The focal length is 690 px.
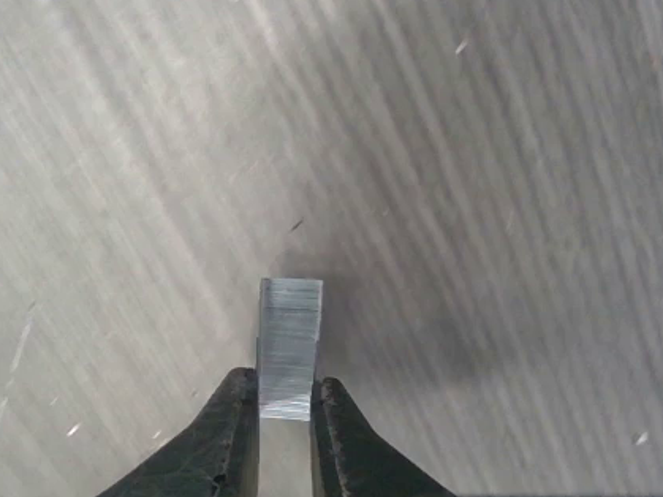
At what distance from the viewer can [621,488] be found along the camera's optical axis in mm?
161

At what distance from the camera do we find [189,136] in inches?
5.47

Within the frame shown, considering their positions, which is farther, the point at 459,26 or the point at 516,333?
the point at 516,333

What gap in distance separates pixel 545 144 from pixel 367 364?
60 mm

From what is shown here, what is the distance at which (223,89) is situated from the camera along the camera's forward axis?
0.135 m

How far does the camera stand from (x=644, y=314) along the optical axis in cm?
14.5

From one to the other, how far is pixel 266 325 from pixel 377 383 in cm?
3.1

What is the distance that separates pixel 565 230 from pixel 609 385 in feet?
0.127

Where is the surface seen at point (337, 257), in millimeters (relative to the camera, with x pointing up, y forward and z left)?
(-2, 146, -1)

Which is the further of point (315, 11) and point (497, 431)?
point (497, 431)

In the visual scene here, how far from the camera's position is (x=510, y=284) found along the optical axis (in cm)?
14.5

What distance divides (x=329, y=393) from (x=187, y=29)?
0.073 metres

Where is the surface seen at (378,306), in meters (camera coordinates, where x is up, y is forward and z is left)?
(-0.013, 0.149, -0.010)

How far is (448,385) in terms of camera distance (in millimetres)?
155

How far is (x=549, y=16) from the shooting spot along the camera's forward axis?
126 mm

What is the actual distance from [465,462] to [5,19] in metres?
0.138

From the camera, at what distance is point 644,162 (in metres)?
0.134

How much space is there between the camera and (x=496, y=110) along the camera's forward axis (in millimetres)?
132

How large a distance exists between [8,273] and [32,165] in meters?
0.027

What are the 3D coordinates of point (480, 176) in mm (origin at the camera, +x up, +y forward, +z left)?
(14, 137, -29)

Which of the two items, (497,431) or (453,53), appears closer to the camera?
(453,53)
